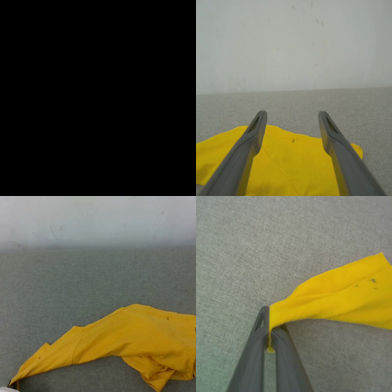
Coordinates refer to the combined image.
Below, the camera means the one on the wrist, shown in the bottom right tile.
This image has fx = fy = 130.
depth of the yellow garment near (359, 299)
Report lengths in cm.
~10.4 centimetres.
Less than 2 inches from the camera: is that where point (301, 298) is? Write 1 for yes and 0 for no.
0
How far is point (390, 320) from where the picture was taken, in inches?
~4.5 inches.
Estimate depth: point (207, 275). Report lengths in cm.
~9.2 centimetres.
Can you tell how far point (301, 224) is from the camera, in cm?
~12.4 centimetres.
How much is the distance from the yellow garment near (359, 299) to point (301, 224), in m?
~0.082 metres.
